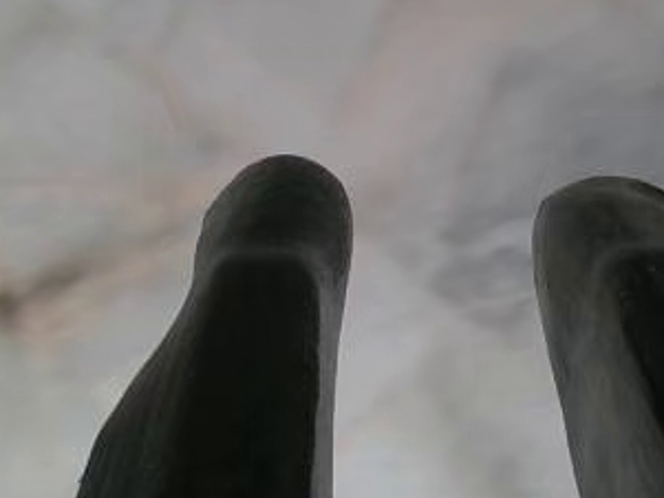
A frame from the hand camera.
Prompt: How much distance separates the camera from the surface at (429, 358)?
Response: approximately 26.5 in

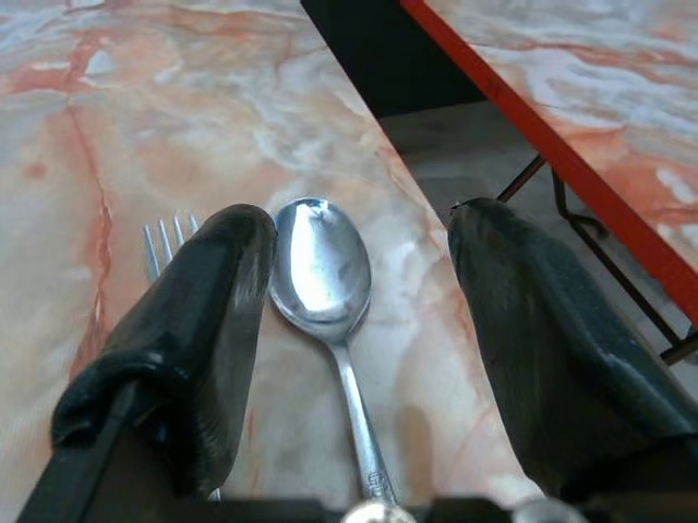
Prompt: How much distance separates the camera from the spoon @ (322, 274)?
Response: approximately 6.6 in

